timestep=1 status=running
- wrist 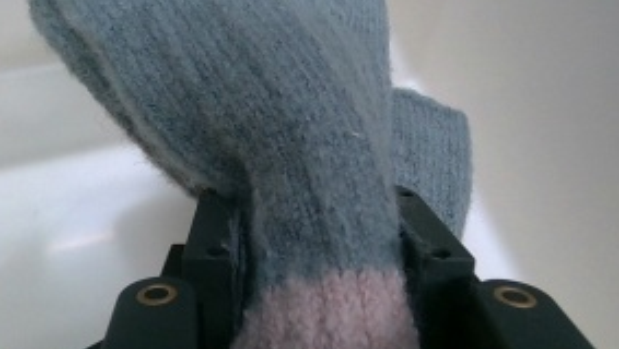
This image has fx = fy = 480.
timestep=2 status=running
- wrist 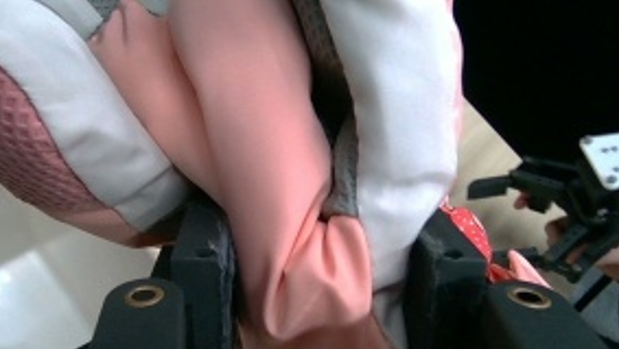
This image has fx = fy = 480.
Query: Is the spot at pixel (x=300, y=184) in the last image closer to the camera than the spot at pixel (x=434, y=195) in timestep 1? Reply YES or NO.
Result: YES.
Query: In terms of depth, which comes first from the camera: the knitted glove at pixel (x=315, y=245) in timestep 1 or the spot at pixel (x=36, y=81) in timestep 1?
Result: knitted glove at pixel (x=315, y=245) in timestep 1
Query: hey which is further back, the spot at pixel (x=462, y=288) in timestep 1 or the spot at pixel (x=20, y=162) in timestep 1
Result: spot at pixel (x=20, y=162) in timestep 1
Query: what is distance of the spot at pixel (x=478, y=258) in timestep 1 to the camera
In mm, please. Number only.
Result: 219
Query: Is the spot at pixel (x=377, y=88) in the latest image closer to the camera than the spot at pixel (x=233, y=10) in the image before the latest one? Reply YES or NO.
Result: YES.
